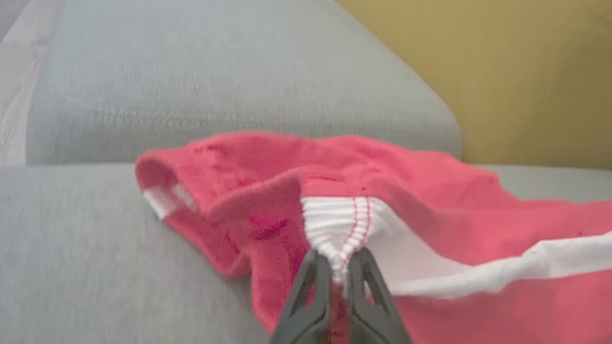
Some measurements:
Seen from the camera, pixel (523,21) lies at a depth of 50.5 cm.
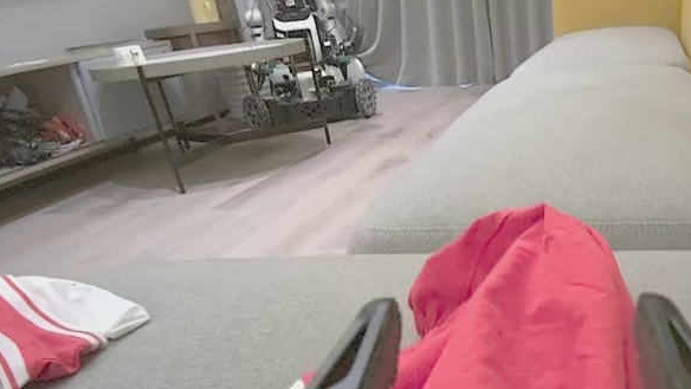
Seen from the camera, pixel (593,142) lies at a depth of 75.9 cm.
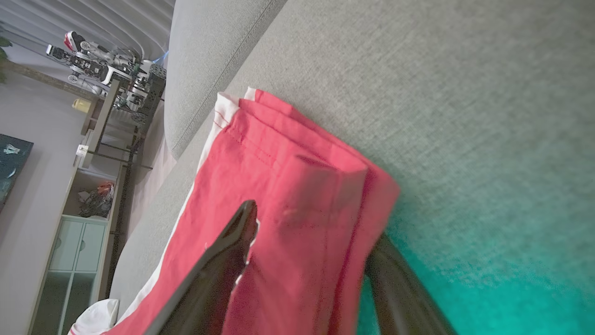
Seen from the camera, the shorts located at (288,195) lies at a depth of 8.1 cm.
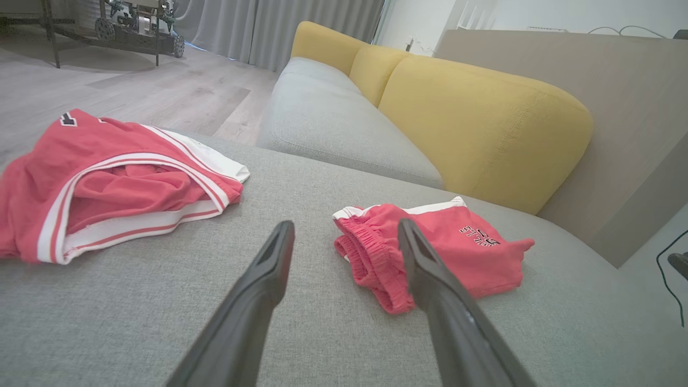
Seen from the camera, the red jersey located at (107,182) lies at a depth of 22.9 cm.
